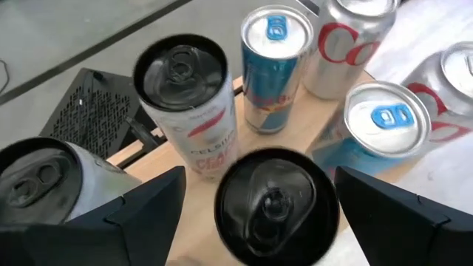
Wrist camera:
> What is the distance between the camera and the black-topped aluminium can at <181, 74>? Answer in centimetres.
13.4 centimeters
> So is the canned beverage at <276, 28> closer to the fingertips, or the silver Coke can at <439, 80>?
the canned beverage
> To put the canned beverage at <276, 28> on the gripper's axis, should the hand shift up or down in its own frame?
up
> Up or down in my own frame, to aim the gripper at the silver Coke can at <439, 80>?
up
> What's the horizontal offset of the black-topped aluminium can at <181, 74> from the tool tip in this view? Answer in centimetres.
left: 4.2 centimeters
